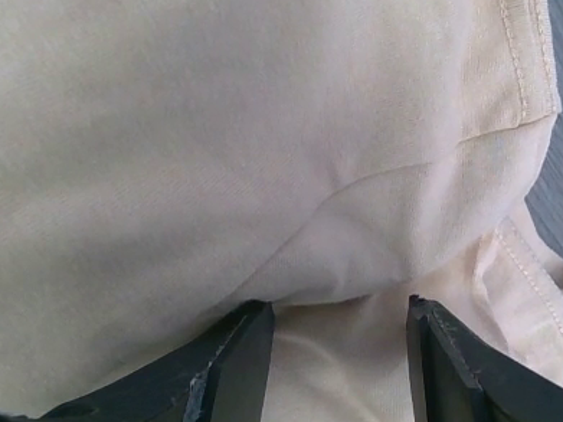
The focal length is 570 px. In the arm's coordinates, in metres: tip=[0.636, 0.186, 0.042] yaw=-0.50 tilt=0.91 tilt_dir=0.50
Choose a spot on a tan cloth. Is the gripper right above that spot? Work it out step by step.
Tan cloth: pixel (167, 113)
Going straight down, the gripper lands at: (324, 308)
Gap right in the image ≈ -0.040 m
Gap up in the image ≈ 0.051 m
Image right, in the arm's axes = (cos(yaw), sin(yaw)) = (cos(-0.50), sin(-0.50)) = (0.878, -0.479)
Image up, in the arm's axes = (-sin(yaw), cos(yaw)) = (0.479, 0.878)
Move = gap right · image right + gap up · image up = -0.040 · (0.878, -0.479) + 0.051 · (0.479, 0.878) = (-0.011, 0.064) m
Target = tip + move = (0.636, 0.186) + (-0.011, 0.064) = (0.625, 0.250) m
Length of the move = √((-0.011)² + 0.064²) = 0.065 m
Lined up (within 0.02 m)? 0.065 ≥ 0.02, so no
